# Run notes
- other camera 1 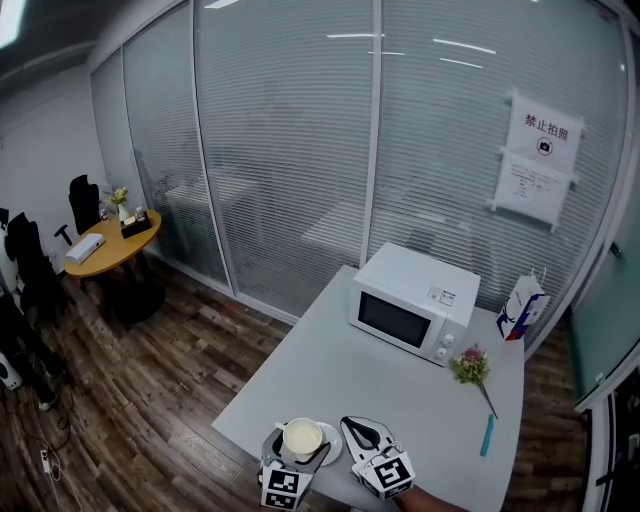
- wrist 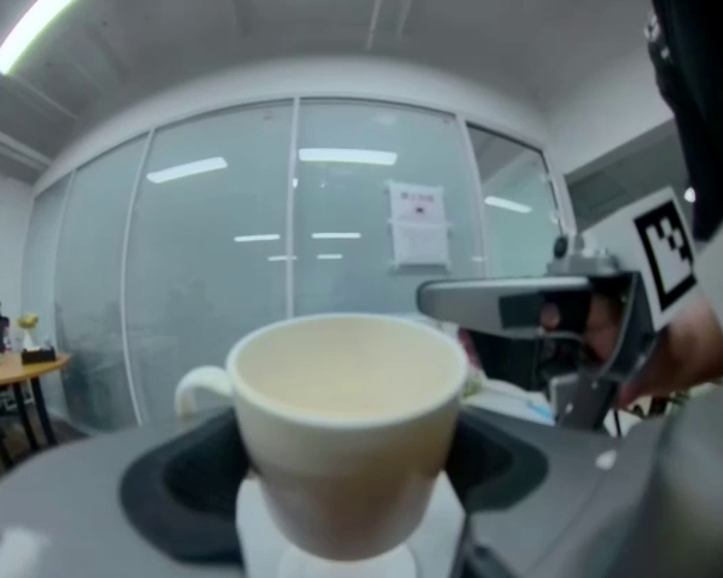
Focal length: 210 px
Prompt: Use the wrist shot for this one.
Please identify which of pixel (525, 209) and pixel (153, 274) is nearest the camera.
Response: pixel (153, 274)

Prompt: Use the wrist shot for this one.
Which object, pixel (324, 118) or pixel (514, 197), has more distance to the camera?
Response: pixel (514, 197)

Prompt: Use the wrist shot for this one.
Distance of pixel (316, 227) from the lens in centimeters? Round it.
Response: 101

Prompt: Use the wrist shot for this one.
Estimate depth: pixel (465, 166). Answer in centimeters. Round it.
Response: 119

